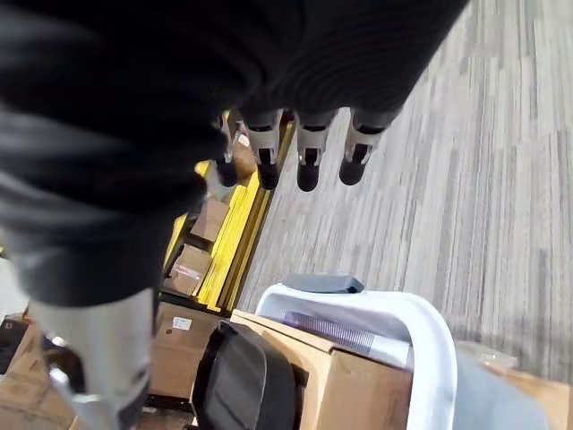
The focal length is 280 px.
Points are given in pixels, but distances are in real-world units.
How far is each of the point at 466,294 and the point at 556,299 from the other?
0.170 m

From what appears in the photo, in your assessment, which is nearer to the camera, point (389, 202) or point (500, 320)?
point (500, 320)

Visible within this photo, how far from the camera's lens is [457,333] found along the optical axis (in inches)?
26.52

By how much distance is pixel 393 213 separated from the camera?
1.000 metres

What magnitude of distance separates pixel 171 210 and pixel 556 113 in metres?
0.945

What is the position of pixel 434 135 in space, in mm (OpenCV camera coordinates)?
(550, -318, 965)

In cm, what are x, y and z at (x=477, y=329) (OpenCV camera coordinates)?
(46.2, 22.6, 64.1)

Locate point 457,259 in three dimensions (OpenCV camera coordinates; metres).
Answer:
(0.482, 0.079, 0.743)

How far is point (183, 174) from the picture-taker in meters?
0.074

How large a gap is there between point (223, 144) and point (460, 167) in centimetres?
95.2

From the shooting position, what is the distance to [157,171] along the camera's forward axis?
67mm

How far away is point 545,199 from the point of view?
61.7 cm

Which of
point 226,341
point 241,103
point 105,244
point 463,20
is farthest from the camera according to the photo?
point 463,20

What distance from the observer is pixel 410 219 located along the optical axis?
928 millimetres

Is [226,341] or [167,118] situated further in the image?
[226,341]

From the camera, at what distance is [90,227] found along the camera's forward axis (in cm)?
5.8

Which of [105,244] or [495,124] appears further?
[495,124]

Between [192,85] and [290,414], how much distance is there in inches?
11.39

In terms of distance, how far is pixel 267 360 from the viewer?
0.934 ft

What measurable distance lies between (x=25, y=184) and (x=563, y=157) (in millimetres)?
897

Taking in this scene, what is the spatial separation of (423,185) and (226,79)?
1006 mm

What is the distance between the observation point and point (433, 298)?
762 mm

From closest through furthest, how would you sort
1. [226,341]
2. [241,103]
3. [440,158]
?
[241,103] → [226,341] → [440,158]
